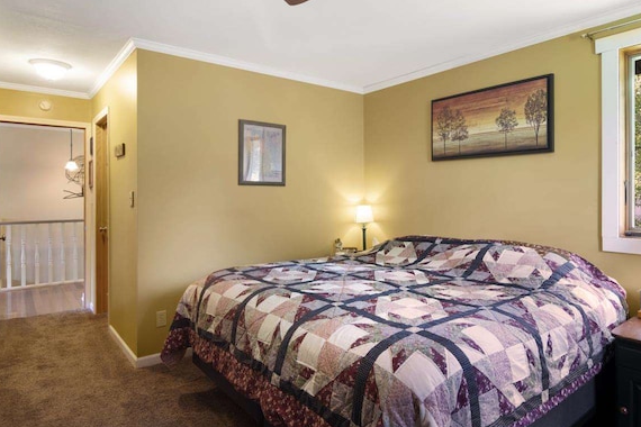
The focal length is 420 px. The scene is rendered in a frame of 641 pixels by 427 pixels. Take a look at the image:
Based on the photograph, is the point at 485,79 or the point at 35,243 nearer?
the point at 485,79

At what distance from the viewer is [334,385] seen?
60.2 inches

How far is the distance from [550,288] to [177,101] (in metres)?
2.90

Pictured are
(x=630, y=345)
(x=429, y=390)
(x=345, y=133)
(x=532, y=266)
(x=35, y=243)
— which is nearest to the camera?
(x=429, y=390)

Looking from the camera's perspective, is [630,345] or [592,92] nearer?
[630,345]

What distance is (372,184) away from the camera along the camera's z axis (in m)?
4.37

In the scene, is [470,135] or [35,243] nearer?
[470,135]

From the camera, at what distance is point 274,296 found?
218 centimetres

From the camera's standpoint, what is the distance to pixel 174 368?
10.3 feet

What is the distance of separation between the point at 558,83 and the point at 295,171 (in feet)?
7.45

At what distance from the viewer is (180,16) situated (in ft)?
8.85

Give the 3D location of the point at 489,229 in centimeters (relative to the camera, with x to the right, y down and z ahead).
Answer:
(136, 13, 328)

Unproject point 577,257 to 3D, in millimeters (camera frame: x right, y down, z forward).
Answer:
(1610, 278, 2553)

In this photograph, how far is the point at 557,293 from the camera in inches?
86.6

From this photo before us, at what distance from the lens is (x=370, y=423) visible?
138 cm

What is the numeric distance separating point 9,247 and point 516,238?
6.28 meters

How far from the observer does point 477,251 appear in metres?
2.84

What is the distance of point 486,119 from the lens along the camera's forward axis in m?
3.26

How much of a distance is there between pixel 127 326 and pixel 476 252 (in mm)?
2743

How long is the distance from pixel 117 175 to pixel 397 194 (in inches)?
100

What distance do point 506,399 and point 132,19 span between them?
3006 mm

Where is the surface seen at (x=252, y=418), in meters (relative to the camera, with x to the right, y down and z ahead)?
(-0.37, 1.14, 2.35)

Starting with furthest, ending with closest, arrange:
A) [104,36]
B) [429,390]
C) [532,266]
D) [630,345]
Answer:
[104,36], [532,266], [630,345], [429,390]
